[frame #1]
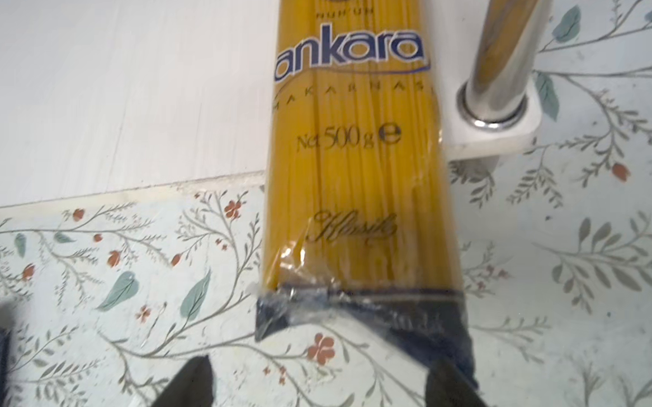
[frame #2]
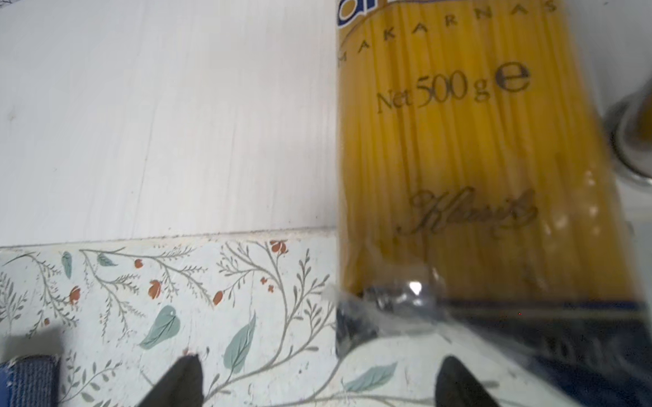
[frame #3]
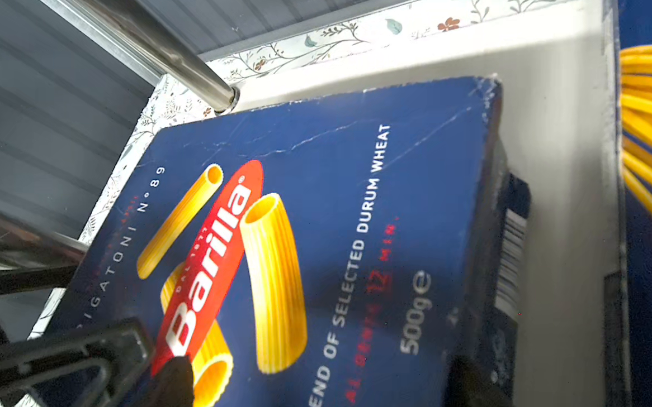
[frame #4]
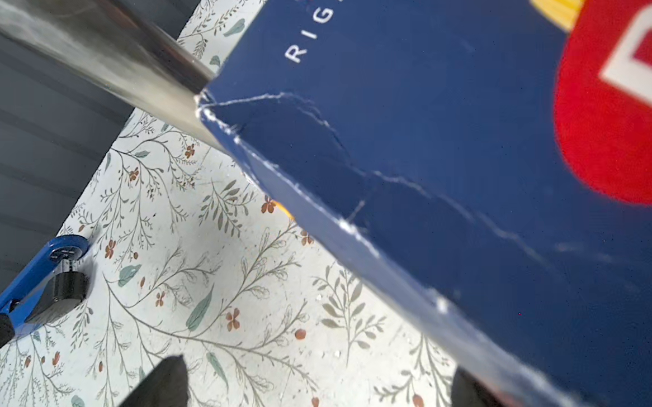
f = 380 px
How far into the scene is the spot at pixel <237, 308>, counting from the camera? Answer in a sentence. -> From the viewpoint of this photo, the spot at pixel <237, 308> is 26.5cm away.
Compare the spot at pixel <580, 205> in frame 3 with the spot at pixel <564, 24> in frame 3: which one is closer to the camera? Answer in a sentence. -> Looking at the spot at pixel <580, 205> in frame 3 and the spot at pixel <564, 24> in frame 3, what sits nearer the lens is the spot at pixel <580, 205> in frame 3.
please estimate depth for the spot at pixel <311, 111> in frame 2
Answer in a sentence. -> The spot at pixel <311, 111> in frame 2 appears at a camera distance of 16.4cm.
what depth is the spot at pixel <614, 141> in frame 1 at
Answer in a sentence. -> In camera coordinates, the spot at pixel <614, 141> in frame 1 has a depth of 22.0cm.
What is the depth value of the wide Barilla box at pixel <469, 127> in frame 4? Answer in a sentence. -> From the lens, the wide Barilla box at pixel <469, 127> in frame 4 is about 6.7cm away.
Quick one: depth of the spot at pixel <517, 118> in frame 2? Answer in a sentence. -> The depth at the spot at pixel <517, 118> in frame 2 is 10.6cm.
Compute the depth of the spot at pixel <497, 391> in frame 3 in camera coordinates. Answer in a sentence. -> The range from the camera to the spot at pixel <497, 391> in frame 3 is 8.3cm.
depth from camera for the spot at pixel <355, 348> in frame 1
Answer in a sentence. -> The distance from the camera to the spot at pixel <355, 348> in frame 1 is 22.1cm.
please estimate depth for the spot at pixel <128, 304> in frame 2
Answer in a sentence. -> The spot at pixel <128, 304> in frame 2 sits 26.2cm from the camera.
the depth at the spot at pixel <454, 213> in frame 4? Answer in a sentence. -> Along the camera's viewing axis, the spot at pixel <454, 213> in frame 4 is 6.3cm out.
